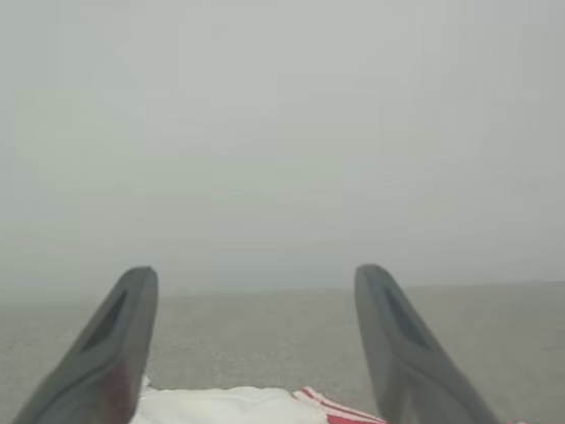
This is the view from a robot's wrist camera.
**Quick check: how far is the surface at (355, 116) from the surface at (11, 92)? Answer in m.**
approx. 0.380m

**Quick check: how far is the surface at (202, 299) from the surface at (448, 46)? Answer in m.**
approx. 0.411m

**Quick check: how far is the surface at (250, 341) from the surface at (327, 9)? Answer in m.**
approx. 0.371m

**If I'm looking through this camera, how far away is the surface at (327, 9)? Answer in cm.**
approx. 56.4cm

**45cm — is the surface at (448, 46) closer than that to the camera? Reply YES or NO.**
NO

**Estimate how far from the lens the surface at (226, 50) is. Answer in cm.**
approx. 55.7cm

